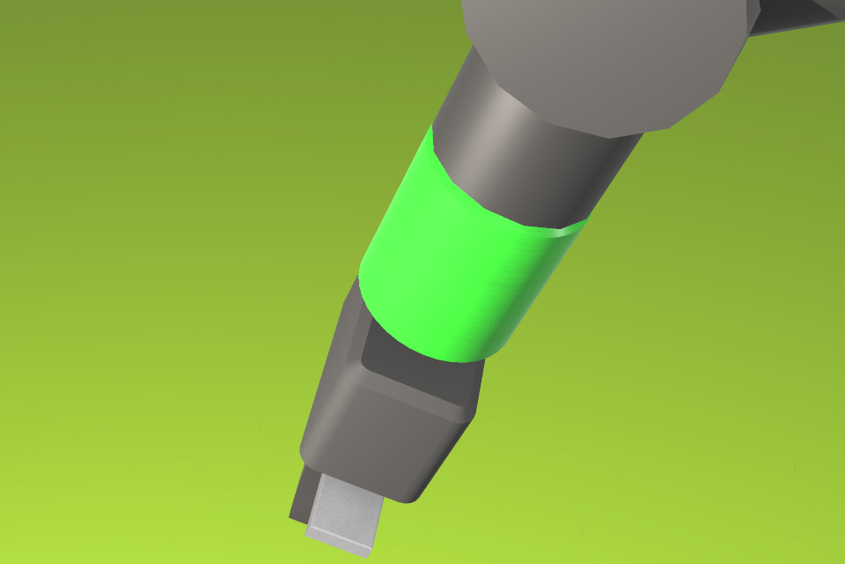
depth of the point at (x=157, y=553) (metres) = 1.5
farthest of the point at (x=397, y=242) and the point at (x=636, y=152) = point at (x=636, y=152)
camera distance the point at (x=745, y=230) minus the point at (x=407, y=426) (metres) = 1.8
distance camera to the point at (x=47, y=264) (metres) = 2.0
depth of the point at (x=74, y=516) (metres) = 1.6
